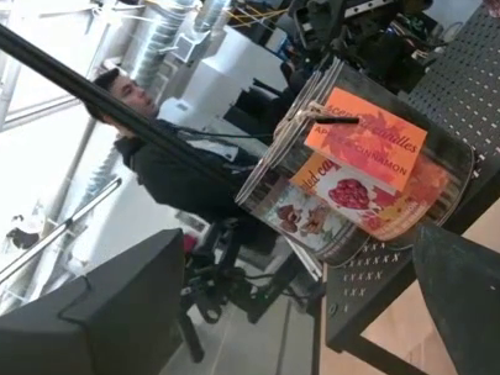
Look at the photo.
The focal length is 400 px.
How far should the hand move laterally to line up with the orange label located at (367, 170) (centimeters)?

3.9 centimeters to the right

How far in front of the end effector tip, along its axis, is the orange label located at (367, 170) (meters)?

Roughly 0.087 meters

